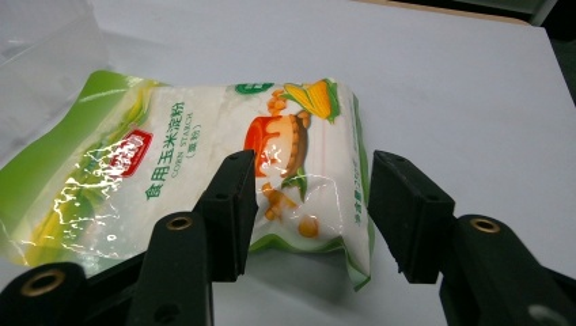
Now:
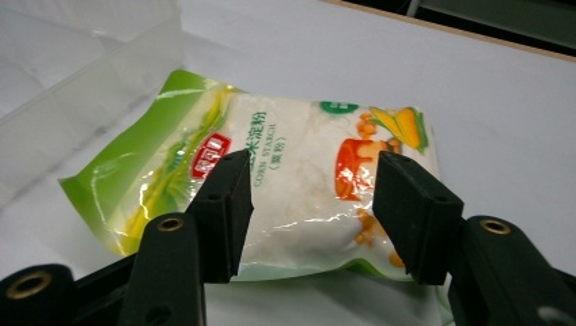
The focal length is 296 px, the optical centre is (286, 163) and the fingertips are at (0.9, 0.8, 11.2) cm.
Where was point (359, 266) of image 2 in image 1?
[274, 242]
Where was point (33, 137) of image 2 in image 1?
out of view
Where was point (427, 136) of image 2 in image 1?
[340, 105]
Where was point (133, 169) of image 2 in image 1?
[44, 176]
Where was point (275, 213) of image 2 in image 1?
[186, 201]
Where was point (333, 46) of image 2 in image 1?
[265, 30]
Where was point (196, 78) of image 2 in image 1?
[118, 77]
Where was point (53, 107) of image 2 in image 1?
out of view
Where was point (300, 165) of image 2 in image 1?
[213, 149]
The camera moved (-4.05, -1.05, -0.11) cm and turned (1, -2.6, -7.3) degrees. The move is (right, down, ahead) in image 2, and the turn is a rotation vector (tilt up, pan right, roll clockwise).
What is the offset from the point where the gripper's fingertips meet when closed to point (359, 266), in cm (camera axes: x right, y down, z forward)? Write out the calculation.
In image 1: (274, 242)
Lens distortion: small
Corrected for the turn = (274, 242) rotated by (-1, 2.6, 7.3) degrees = (277, 246)
Disparity in x = 277 - 359 = -82 px
Pixels from centre = 277 - 286 = -9 px
Depth = (focal length * move right - pixels from centre * move ahead) / disparity = (296 * (-4.05) - (-9) * (-0.11)) / (-82) = (-1198.8 - 0.99) / (-82) = -1199.79 / (-82) = 14.6 cm
Right of the camera = (x - centre x) * depth / focal length = (359 - 286) * 14.6 / 296 = 3.6 cm
Down from the camera = (y - centre y) * depth / focal length = (266 - 163) * 14.6 / 296 = 5.1 cm
Offset = (right, down, depth) - fingertips = (3.6, 5.1, 14.6) - (0.9, 0.8, 11.2) = (2.7, 4.3, 3.4) cm
Between the fingers? no
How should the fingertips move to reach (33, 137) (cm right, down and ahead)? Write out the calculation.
In image 1: out of view, so can't triangulate
Depth by eye ≈ 17.9 cm
Right of the camera ≈ -15.5 cm
Down from the camera ≈ -1.6 cm
Offset = (right, down, depth) - fingertips = (-15.5, -1.6, 17.9) - (0.9, 0.8, 11.2) = (-16.4, -2.4, 6.7) cm
Between the fingers? no
